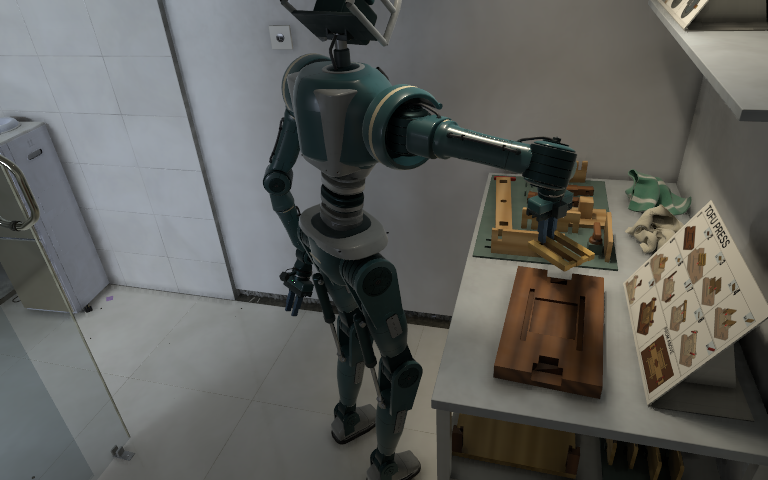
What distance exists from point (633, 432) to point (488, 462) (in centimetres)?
39.1

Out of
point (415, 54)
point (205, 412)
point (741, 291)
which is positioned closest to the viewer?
point (741, 291)

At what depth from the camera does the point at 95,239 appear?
9.347 feet

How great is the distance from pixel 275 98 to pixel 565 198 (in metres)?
1.295

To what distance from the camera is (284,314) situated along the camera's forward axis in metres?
2.689

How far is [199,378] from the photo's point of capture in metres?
2.350

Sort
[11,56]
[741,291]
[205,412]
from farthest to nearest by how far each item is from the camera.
[11,56] > [205,412] > [741,291]

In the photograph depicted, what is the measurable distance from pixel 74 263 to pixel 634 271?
8.462 feet

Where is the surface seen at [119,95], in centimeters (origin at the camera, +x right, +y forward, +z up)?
(-113.8, 232.6, 62.2)

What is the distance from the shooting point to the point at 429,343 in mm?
2449

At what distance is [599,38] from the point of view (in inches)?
68.77

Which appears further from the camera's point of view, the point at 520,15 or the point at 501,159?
the point at 520,15

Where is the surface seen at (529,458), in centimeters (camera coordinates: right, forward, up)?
(34.9, 129.8, -52.5)

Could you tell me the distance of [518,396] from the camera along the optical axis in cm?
114.2

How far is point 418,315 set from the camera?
260.0 centimetres

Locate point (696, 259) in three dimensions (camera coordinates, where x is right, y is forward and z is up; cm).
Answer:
(69.2, 119.8, -4.3)

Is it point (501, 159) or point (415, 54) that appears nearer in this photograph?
point (501, 159)

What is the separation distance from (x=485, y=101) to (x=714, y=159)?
2.482 feet

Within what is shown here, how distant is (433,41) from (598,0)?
539 mm

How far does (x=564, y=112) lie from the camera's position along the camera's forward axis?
6.227ft

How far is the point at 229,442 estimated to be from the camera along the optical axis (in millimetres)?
2055

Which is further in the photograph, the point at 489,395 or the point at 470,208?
the point at 470,208

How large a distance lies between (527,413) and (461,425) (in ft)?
1.075
